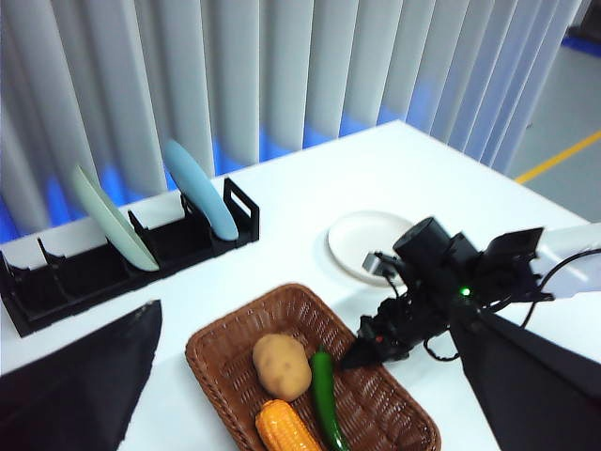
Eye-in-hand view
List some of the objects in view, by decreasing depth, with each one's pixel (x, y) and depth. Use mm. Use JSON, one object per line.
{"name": "white plate", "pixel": [353, 236], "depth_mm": 870}
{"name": "blue plate", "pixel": [186, 173], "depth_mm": 678}
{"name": "black dish rack", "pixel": [36, 299], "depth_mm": 656}
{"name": "white plate", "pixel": [90, 194], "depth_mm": 594}
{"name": "green cucumber", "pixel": [321, 363], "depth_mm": 577}
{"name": "brown potato", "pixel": [282, 365], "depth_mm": 544}
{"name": "brown woven basket", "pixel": [375, 412], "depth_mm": 541}
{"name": "orange corn cob", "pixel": [280, 428], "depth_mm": 488}

